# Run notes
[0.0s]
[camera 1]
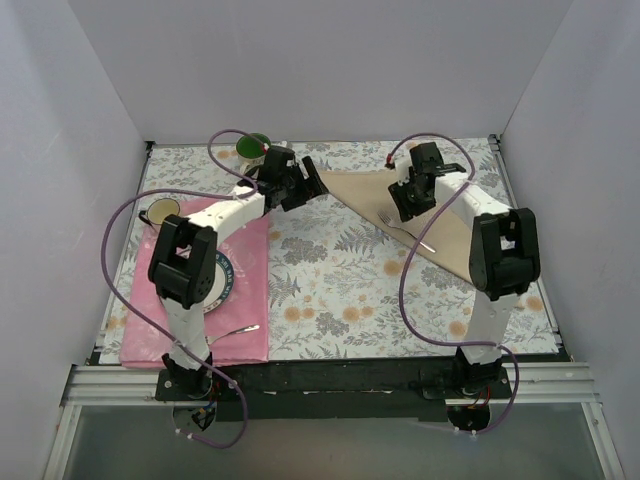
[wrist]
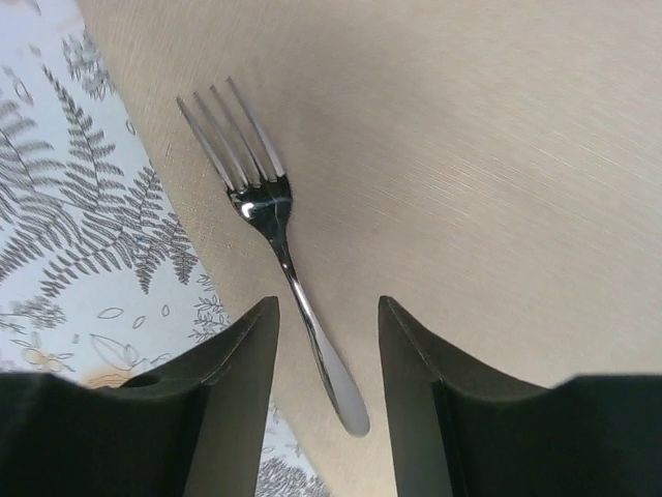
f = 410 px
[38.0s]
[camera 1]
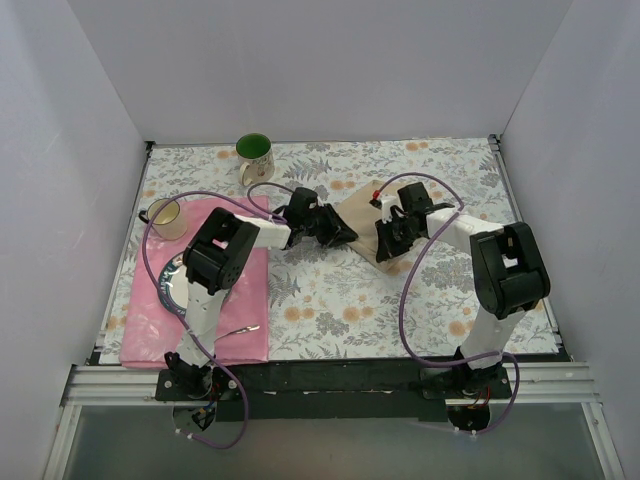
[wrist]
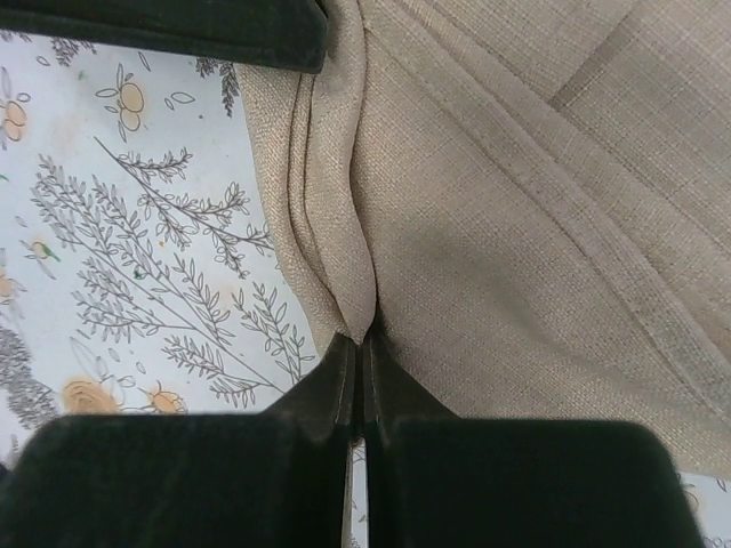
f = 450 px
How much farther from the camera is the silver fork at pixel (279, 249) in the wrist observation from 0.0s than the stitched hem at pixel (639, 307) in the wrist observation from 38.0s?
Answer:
70 mm
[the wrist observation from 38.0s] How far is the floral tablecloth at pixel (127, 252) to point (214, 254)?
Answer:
44 mm
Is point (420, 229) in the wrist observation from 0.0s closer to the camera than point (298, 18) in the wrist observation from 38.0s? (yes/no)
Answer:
no
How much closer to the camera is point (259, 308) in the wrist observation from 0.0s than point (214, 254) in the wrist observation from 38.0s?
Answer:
41 mm
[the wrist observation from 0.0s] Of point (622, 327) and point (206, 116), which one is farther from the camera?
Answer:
point (622, 327)
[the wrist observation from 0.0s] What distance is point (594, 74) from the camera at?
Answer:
155 mm
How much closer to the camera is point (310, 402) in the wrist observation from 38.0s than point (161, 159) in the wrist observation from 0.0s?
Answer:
72 mm
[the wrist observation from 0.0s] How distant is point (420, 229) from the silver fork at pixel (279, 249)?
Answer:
62 mm
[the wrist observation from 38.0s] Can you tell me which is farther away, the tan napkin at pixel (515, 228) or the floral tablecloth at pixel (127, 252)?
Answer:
the floral tablecloth
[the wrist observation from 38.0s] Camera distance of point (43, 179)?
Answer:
185 mm
